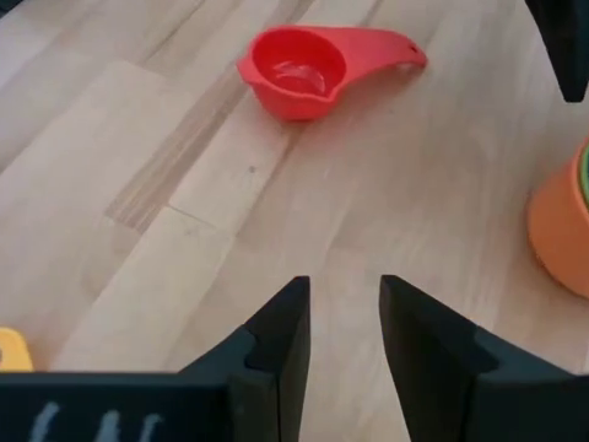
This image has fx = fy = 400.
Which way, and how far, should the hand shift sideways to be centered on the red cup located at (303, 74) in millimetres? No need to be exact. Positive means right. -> -11
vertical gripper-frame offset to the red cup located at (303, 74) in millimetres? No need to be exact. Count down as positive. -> -56
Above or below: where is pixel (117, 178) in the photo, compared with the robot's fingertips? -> above
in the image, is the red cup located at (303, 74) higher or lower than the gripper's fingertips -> higher
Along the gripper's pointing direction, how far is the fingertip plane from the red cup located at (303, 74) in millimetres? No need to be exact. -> 175
